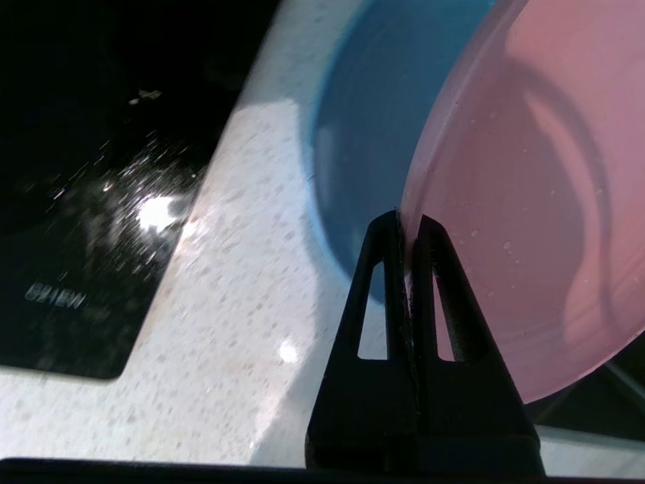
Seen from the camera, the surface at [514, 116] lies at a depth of 139 millimeters.
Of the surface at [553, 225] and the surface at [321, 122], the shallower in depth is the surface at [553, 225].
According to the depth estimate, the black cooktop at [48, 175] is 185 millimeters from the camera.
